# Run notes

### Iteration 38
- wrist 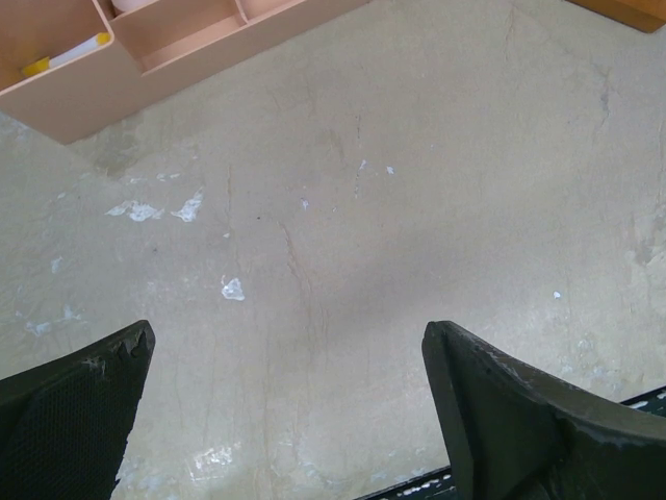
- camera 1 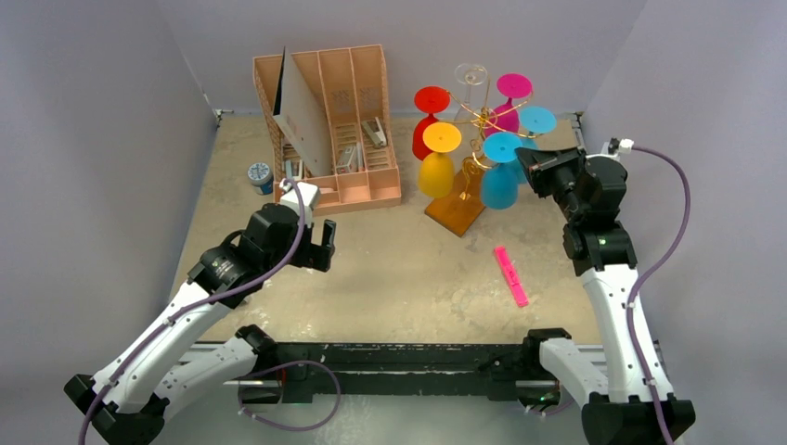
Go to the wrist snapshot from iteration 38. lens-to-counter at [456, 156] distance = 36 cm

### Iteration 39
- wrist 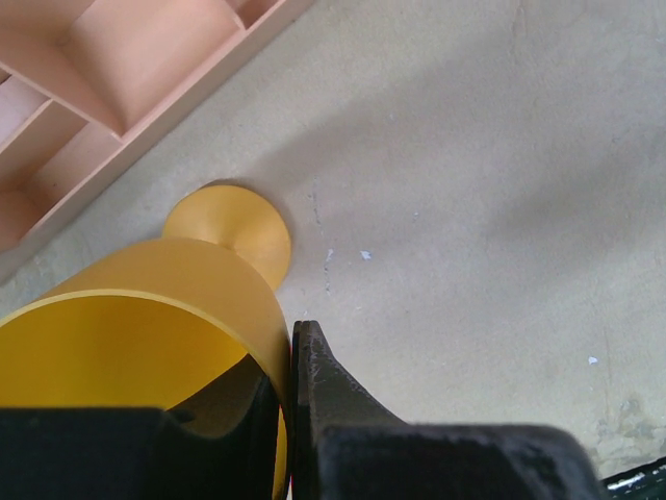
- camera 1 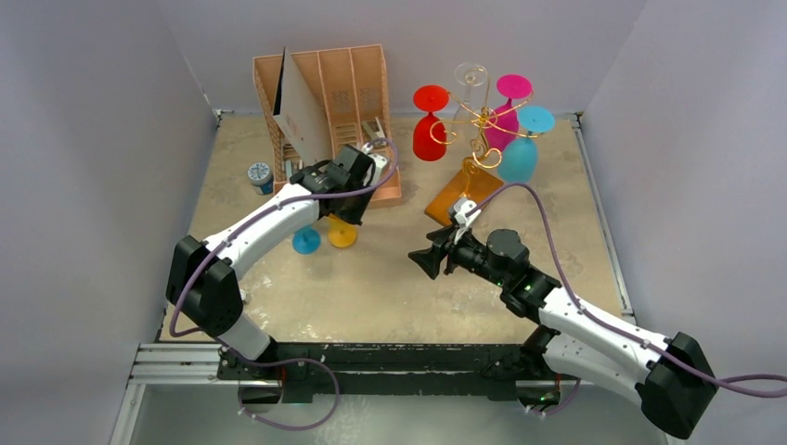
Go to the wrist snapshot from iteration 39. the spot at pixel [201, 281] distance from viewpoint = 11 cm
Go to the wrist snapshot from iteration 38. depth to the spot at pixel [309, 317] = 34 cm
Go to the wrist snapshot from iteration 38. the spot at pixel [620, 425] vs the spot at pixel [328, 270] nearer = The spot at pixel [620, 425]
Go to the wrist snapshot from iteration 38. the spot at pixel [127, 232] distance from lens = 33 cm
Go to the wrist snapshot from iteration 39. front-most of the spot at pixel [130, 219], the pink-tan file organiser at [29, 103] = The pink-tan file organiser at [29, 103]
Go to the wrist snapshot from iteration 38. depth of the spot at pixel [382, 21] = 36 cm
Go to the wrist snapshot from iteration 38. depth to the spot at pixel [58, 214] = 33 cm
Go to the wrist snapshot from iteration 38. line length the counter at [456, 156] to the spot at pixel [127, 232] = 26 cm
